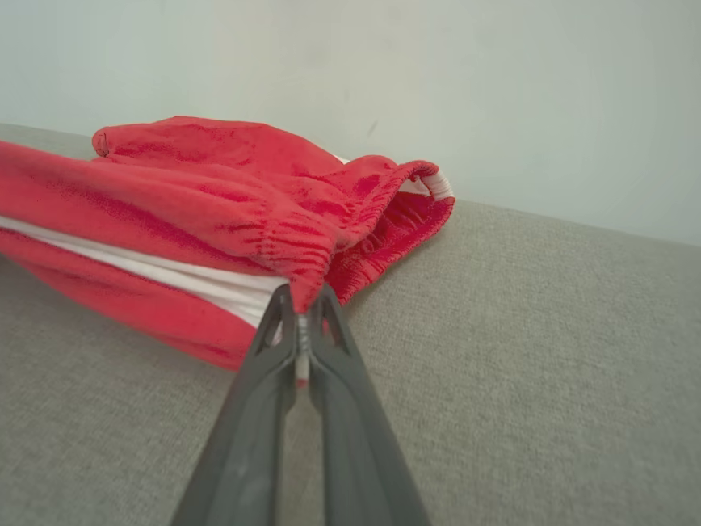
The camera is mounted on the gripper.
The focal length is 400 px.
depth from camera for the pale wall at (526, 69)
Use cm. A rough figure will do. Approximately 40 centimetres
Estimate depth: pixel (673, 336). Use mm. Approximately 205 millimetres
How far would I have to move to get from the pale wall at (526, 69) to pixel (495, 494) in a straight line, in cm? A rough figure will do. Approximately 39 centimetres
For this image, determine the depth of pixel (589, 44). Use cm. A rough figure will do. Approximately 37 centimetres
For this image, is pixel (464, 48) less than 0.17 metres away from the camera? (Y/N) N
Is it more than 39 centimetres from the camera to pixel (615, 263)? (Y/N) N
